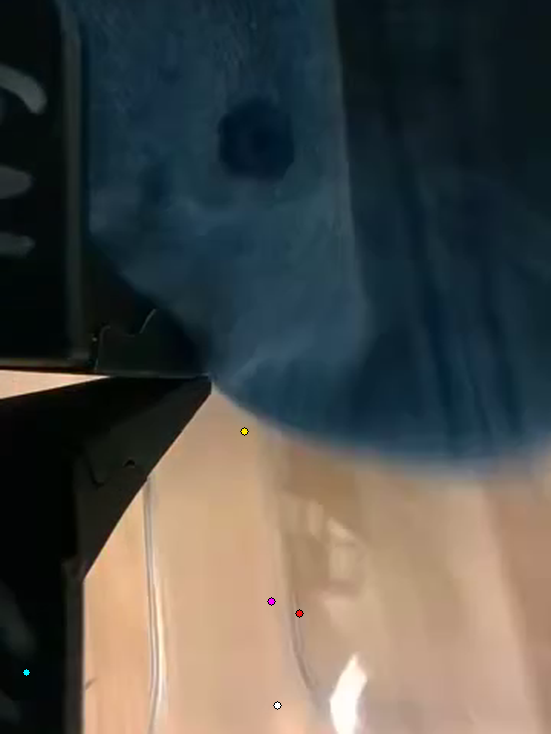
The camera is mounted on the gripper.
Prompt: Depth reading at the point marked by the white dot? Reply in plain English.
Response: The range from the camera to the point marked by the white dot is 7.4 inches.

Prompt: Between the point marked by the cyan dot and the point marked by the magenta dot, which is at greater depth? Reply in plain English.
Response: Checking the point marked by the cyan dot against the point marked by the magenta dot, the farther from the camera turns out to be the point marked by the magenta dot.

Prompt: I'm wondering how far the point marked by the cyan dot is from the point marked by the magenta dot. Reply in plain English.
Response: The Euclidean distance from the point marked by the magenta dot to the point marked by the cyan dot measures 6.7 inches.

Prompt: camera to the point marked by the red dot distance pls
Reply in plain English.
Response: The photo places the point marked by the red dot at a depth of 7.5 inches.

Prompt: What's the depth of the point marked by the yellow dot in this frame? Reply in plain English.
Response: From the lens, the point marked by the yellow dot is about 8.2 inches away.

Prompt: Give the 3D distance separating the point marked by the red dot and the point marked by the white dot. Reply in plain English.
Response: The point marked by the red dot and the point marked by the white dot sit about 1.3 inches from each other.

